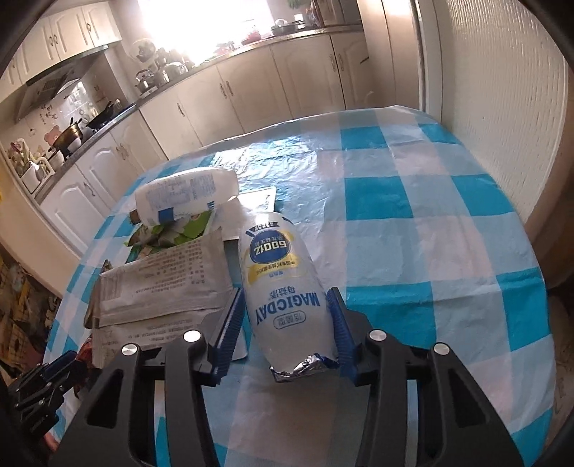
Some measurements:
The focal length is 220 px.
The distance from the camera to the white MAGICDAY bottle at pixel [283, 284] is 0.101 meters.
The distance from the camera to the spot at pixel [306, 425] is 0.085 meters.
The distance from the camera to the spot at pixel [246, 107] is 1.444 meters.
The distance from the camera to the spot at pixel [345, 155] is 0.228 meters.
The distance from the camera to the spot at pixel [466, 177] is 0.161 meters.
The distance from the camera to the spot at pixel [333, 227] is 0.168 meters.
